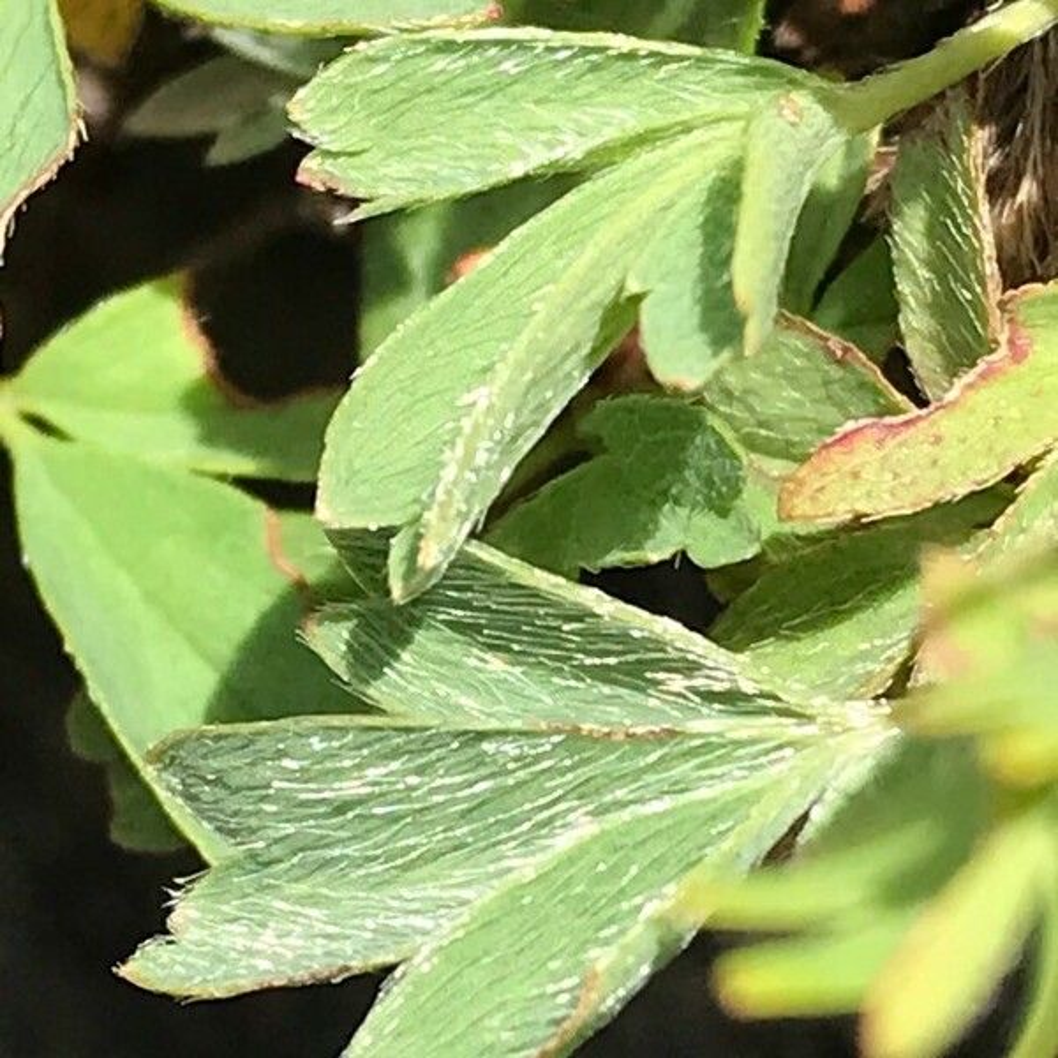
Estimate how far from the lens the sunlit leaf at (503, 90) is. The estimated depth of the sunlit leaf at (503, 90) from the camera is 60 mm.
I'm curious how long the wedge-shaped leaflet at (422, 829) is. From one end to the other, the wedge-shaped leaflet at (422, 829) is roughly 14 mm.
